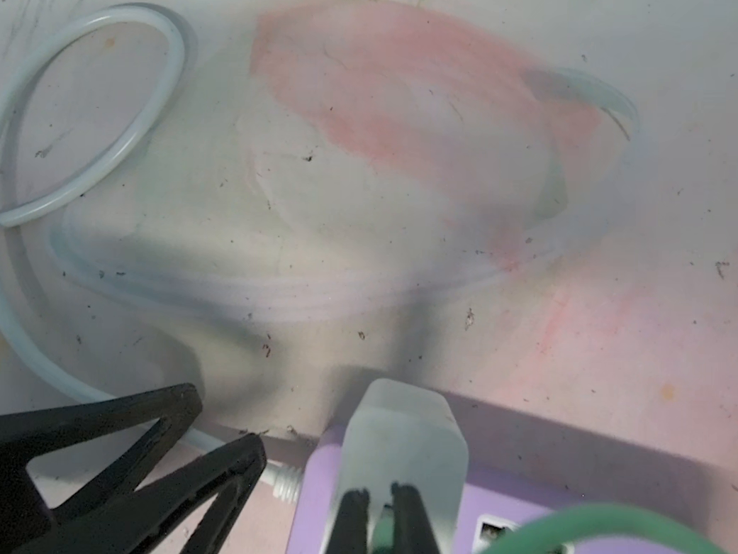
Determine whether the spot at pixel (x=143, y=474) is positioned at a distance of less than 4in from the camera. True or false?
False.

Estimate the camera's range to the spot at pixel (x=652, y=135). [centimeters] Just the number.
20.0

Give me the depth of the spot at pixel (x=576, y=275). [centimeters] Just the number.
19.9

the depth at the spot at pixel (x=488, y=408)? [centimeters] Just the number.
19.8

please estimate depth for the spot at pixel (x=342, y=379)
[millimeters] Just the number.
202

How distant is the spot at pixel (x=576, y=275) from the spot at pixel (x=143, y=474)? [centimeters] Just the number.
18.2

